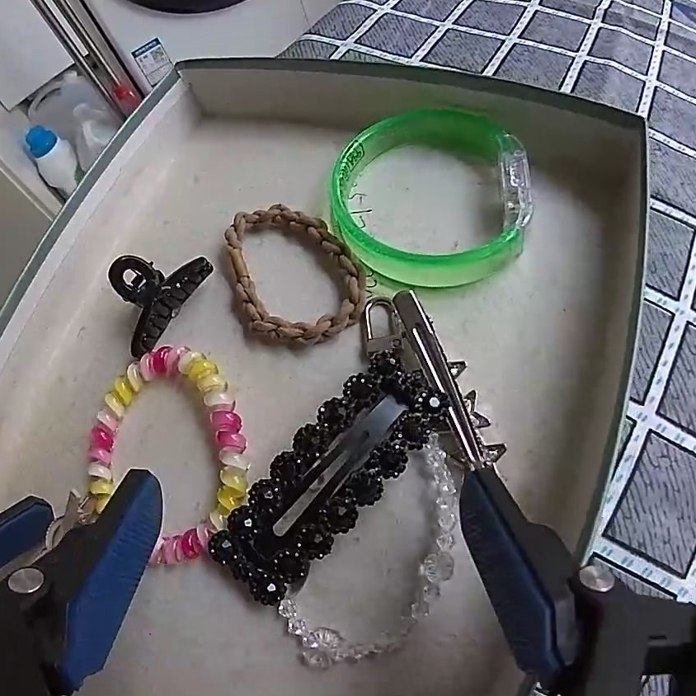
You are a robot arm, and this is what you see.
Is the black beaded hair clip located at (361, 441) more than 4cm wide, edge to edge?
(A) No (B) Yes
A
